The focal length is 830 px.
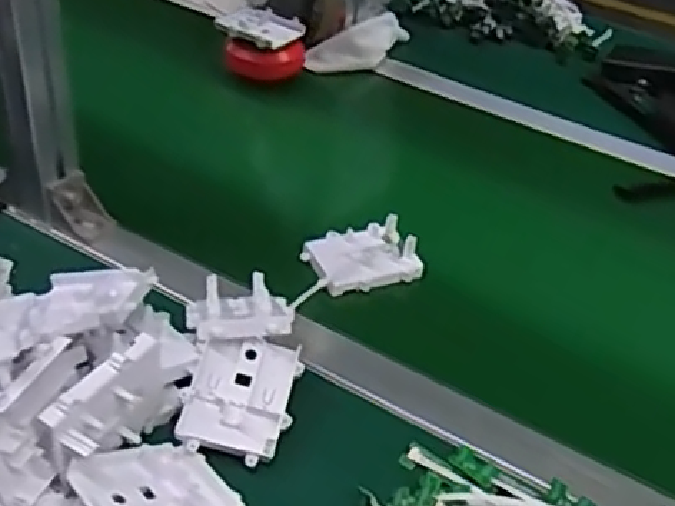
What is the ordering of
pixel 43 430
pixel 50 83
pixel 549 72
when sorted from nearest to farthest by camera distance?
pixel 43 430 → pixel 50 83 → pixel 549 72

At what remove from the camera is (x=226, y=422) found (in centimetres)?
51.6

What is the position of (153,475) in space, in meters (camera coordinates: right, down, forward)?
(-0.104, 0.126, 0.475)

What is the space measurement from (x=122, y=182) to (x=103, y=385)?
0.650 m

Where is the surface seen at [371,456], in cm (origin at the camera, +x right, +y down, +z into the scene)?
(2.1, 12.6, 51.2)

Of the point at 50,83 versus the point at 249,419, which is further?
the point at 50,83

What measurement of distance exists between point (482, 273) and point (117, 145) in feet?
1.624

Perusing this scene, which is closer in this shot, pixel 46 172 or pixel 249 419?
pixel 249 419

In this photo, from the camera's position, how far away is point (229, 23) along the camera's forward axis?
2.925ft

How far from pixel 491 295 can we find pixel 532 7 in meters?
0.367

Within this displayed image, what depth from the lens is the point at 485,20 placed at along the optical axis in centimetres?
105.9

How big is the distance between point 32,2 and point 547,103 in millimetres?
600

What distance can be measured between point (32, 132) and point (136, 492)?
30.0cm

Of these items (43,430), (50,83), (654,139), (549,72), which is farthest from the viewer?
(549,72)

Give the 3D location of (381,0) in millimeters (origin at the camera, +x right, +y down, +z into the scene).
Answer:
(54, -309, 1019)

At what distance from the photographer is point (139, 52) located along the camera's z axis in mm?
1084

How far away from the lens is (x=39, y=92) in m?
0.614

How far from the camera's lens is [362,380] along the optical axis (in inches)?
21.68

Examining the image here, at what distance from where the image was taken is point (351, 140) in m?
1.055

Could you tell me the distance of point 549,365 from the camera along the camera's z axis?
1.002 meters

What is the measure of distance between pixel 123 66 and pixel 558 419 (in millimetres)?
700

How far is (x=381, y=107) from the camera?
39.49 inches

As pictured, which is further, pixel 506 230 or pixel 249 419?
pixel 506 230
